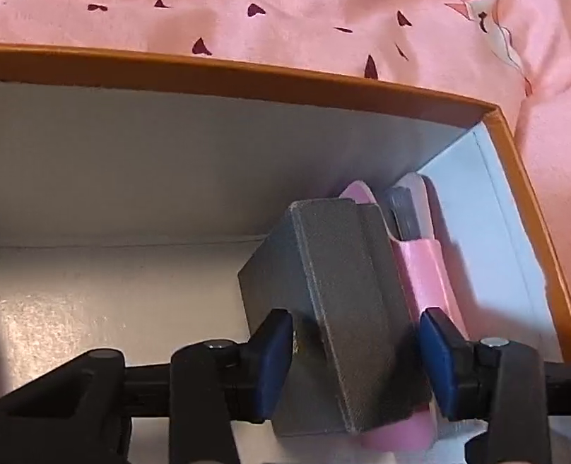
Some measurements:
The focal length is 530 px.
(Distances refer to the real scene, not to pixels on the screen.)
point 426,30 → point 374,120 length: 190mm
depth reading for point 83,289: 204mm
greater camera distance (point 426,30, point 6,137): Point 426,30
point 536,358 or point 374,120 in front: Point 536,358
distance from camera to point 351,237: 165mm
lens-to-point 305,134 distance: 165mm
